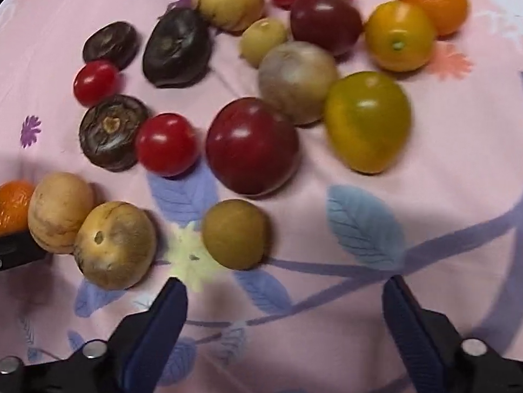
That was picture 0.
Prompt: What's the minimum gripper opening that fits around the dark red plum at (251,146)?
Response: 4.0 cm wide.

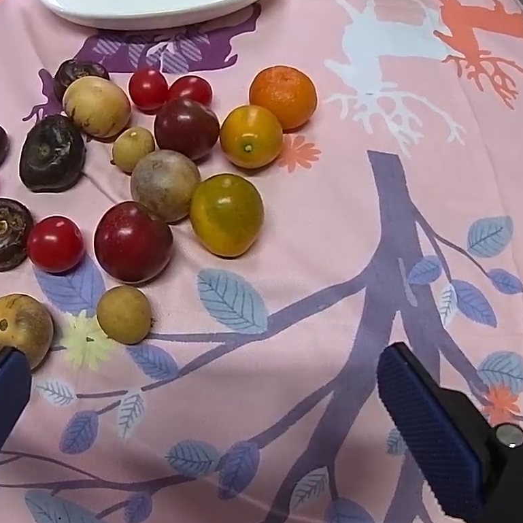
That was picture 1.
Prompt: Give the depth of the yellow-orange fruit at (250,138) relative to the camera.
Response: Maybe 23.4 cm.

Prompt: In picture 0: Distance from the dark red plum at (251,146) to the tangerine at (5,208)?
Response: About 14.9 cm.

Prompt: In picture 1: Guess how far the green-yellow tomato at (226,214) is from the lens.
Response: Roughly 20.7 cm from the viewpoint.

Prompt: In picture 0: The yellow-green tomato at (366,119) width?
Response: 3.6 cm

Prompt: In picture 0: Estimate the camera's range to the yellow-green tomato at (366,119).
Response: 12.4 cm, roughly.

